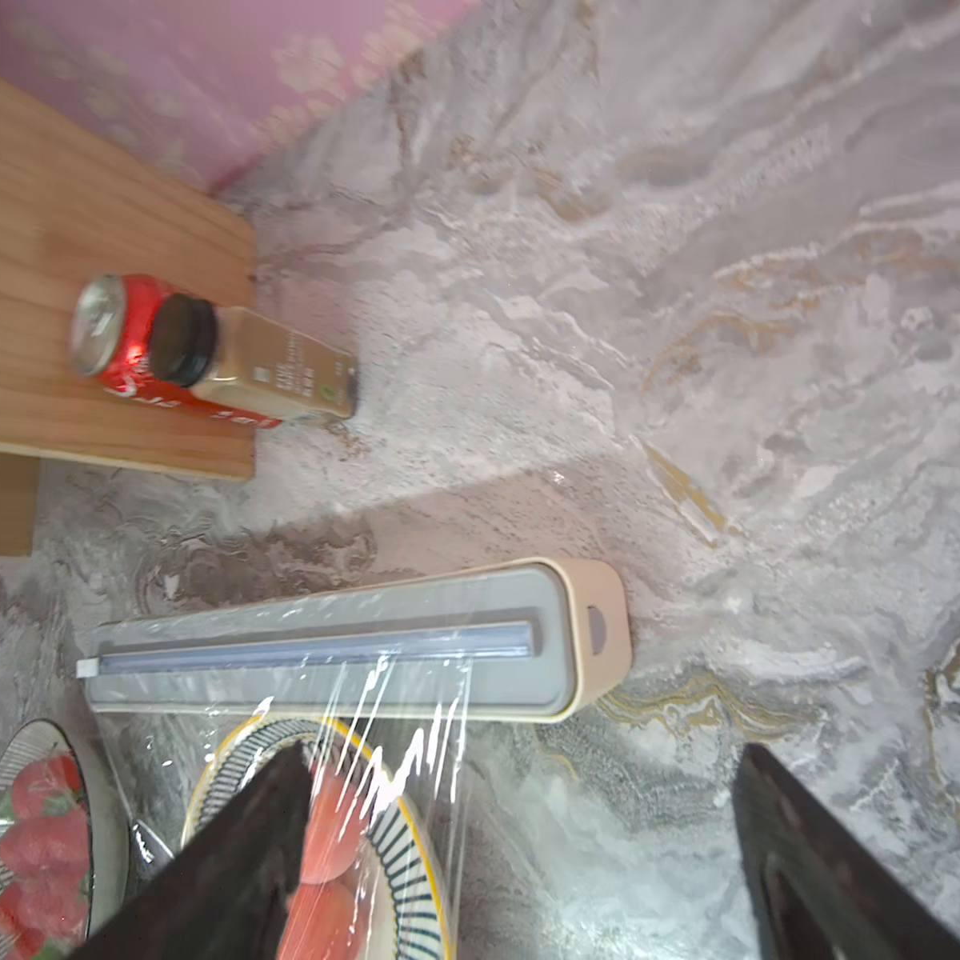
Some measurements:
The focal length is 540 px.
How far sideways must you move the gripper to be aligned with the plastic wrap at (402, 750)? (in millimetres)
Left by 63 millimeters
What's the distance to the plastic wrap at (402, 750) from the camera position? (in millimetres)
Roughly 292 millimeters
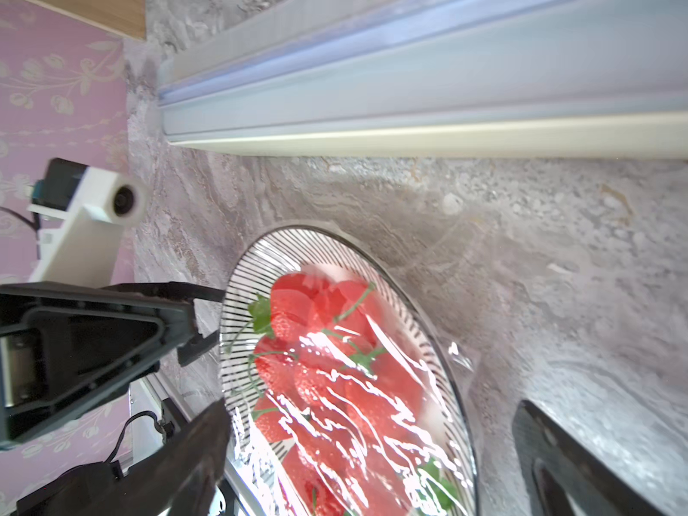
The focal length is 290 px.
How far sideways must you move the gripper to be aligned with the long cream wrap box at (446, 89)? (in millimetres)
Right by 21 millimeters
What's the distance to the long cream wrap box at (446, 89) from the camera position? (in millimetres)
Roughly 81 millimeters
